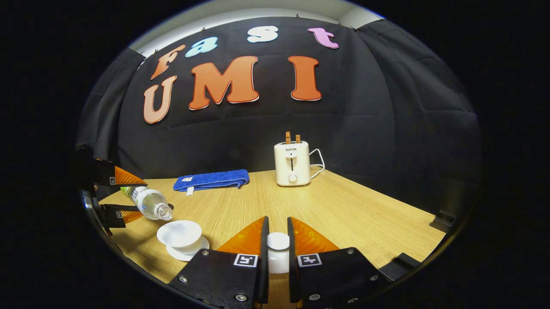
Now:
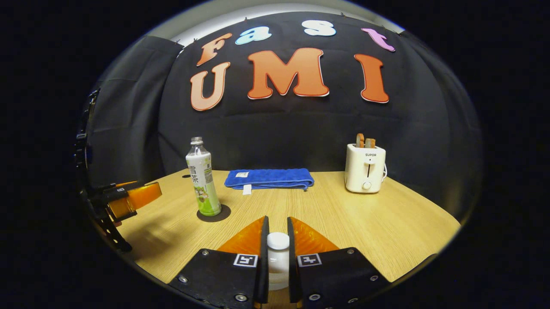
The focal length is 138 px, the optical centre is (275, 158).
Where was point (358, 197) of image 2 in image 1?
[288, 190]
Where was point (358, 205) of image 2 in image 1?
[286, 198]
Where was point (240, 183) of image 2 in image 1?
[185, 186]
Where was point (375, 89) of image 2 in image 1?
[306, 88]
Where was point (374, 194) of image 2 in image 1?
[304, 186]
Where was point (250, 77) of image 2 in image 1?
[191, 89]
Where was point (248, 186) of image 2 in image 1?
[191, 188]
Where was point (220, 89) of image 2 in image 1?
[167, 102]
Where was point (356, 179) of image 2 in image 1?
[282, 173]
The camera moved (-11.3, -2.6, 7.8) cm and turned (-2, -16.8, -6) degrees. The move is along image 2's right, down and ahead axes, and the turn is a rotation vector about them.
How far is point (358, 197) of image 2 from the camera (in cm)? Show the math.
In image 1: (288, 190)
Lens distortion: too large to triangulate
Depth by eye ~ 40.3 cm
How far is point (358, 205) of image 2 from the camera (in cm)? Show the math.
In image 1: (286, 198)
Lens distortion: too large to triangulate
Depth by eye ~ 34.9 cm
